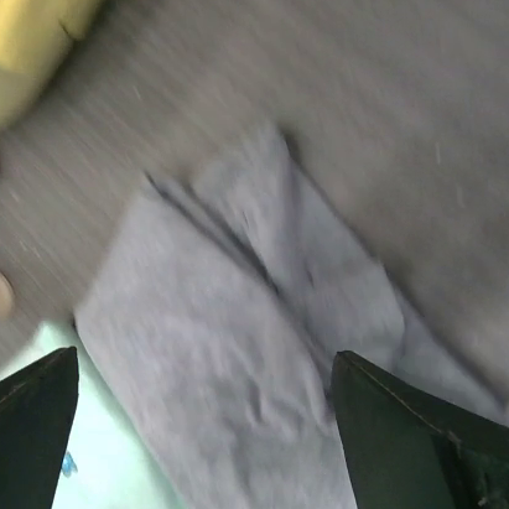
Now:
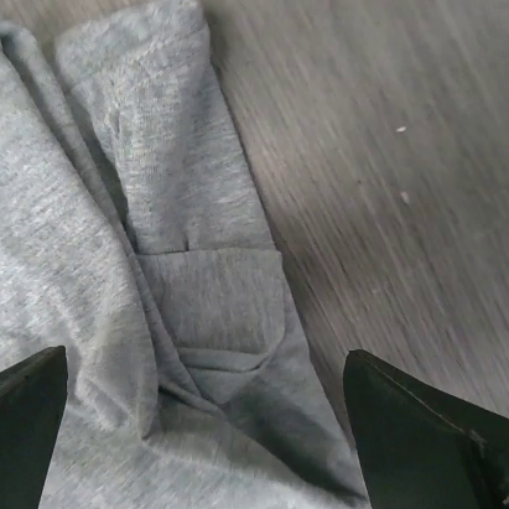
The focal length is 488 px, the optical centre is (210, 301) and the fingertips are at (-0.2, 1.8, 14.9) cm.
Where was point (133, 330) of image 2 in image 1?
[293, 352]
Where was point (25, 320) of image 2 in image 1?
[214, 369]
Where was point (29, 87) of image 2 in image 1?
[184, 214]
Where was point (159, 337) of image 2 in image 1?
[313, 352]
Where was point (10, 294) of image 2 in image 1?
[200, 353]
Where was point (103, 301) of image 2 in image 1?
[265, 338]
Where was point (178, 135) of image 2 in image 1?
[286, 210]
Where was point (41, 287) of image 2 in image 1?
[221, 341]
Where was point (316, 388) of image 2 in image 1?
[446, 361]
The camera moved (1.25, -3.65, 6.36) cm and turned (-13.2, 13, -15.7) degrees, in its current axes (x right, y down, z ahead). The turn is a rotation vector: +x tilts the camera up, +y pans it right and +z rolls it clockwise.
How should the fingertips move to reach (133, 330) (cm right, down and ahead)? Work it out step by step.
Match in image 1: (293, 352)
Lens distortion: small
Without the rotation = (293, 352) rotated by (13.2, -13, 15.7) degrees = (181, 245)
Parallax in y = 245 − 330 = -85 px
Pixels from centre = 245 − 301 = -56 px
Depth = (focal length × move down − pixels from centre × move ahead) / parallax = (488 × (-3.65) − (-56) × 6.36) / (-85) = (-1781.2 − (-356.16)) / (-85) = -1425.04 / (-85) = 16.8 cm
Right of the camera = (x − centre x) × depth / focal length = (133 − 210) × 16.8 / 488 = -2.7 cm
Down from the camera = (y − centre y) × depth / focal length = (330 − 301) × 16.8 / 488 = 1.0 cm
Offset = (right, down, depth) − fingertips = (-2.7, 1.0, 16.8) − (-0.2, 1.8, 14.9) = (-2.5, -0.8, 1.9) cm
Between the fingers? no
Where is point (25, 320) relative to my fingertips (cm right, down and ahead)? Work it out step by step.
Match in image 1: (214, 369)
Lens distortion: small
Without the rotation = (214, 369) rotated by (13.2, -13, 15.7) degrees = (99, 240)
Parallax in y = 240 − 320 = -80 px
Pixels from centre = 240 − 301 = -61 px
Depth = (focal length × move down − pixels from centre × move ahead) / parallax = (488 × (-3.65) − (-61) × 6.36) / (-80) = (-1781.2 − (-387.96)) / (-80) = -1393.24 / (-80) = 17.4 cm
Right of the camera = (x − centre x) × depth / focal length = (25 − 210) × 17.4 / 488 = -6.6 cm
Down from the camera = (y − centre y) × depth / focal length = (320 − 301) × 17.4 / 488 = 0.7 cm
Offset = (right, down, depth) − fingertips = (-6.6, 0.7, 17.4) − (-0.2, 1.8, 14.9) = (-6.4, -1.1, 2.5) cm
Between the fingers? no
